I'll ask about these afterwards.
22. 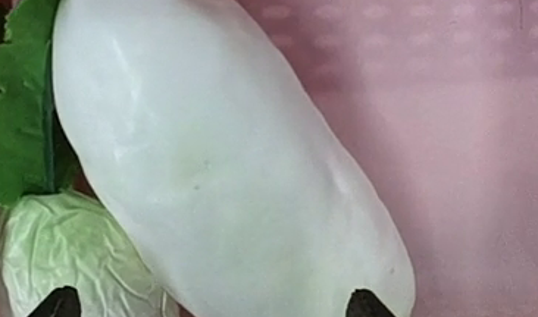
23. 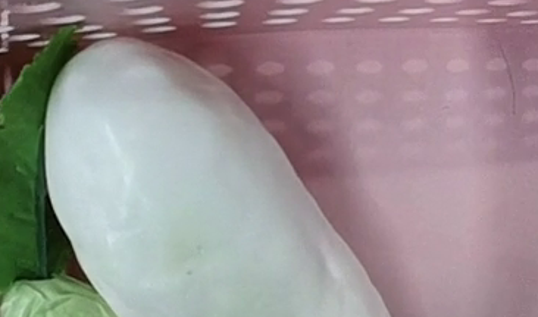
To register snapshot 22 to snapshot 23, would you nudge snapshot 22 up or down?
down

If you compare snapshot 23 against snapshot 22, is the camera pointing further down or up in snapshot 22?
down

